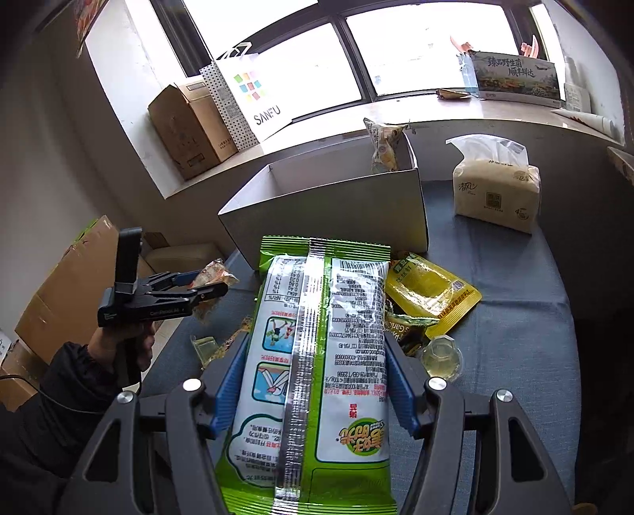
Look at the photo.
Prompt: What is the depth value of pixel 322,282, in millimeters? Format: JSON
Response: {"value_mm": 121}

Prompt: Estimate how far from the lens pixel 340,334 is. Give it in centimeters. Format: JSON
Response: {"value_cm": 10.4}

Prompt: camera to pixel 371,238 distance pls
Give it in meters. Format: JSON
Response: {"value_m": 0.307}

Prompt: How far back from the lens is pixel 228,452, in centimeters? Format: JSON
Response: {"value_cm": 7.2}

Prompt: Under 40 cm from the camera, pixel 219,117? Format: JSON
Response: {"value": false}

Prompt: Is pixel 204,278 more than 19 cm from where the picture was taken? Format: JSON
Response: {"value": true}

